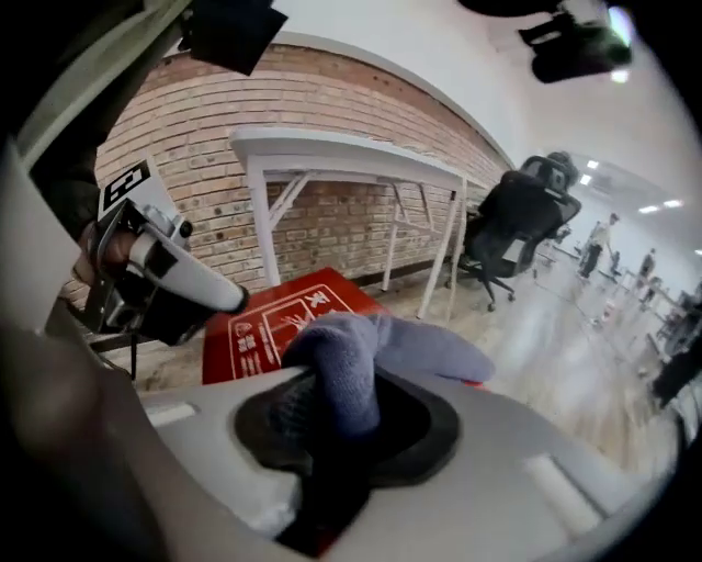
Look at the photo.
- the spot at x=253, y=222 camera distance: 71.8 centimeters
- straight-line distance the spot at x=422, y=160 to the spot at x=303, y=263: 80.3 centimeters
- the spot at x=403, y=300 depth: 111.0 centimeters
